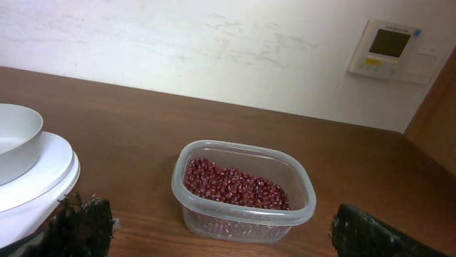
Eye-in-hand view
How far are the fingers' ends from the bowl seen at (21, 121)?

It measures 12.7 inches.

